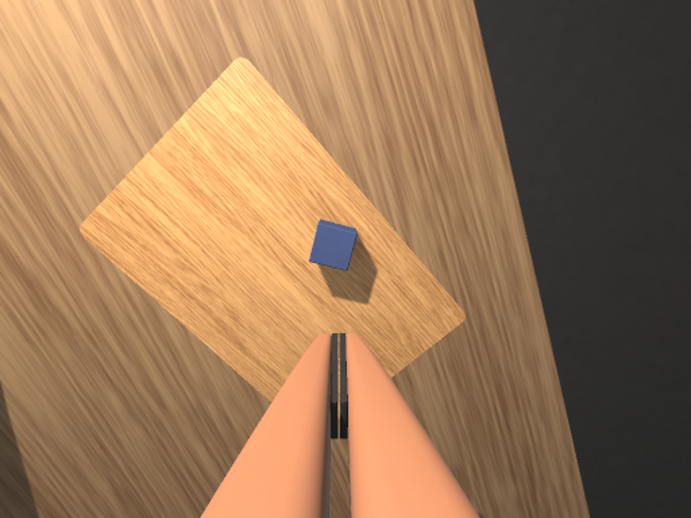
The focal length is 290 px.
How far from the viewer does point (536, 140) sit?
1.084 metres

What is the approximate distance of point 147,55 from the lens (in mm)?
258

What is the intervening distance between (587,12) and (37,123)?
1496 mm

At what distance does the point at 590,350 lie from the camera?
129.0 cm

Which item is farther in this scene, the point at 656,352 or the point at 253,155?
the point at 656,352

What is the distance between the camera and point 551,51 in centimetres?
101.7

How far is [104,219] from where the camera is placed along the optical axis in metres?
0.288

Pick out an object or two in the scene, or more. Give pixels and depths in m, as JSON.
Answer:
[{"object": "cube", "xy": [334, 244], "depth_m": 0.263}]

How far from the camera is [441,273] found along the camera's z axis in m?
0.310

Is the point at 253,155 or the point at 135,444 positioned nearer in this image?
the point at 253,155

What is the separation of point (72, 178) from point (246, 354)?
0.240 meters

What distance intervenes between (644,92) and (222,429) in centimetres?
162.2

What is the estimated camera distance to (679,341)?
1.292 metres

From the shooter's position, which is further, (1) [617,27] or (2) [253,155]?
(1) [617,27]

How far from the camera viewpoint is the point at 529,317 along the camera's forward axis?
32.5 centimetres

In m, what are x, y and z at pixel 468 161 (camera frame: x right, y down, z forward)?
(0.120, -0.095, 0.285)

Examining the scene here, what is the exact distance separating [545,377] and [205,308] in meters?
0.393

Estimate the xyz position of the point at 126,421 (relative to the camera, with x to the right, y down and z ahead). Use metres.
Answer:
(-0.256, 0.189, 0.342)
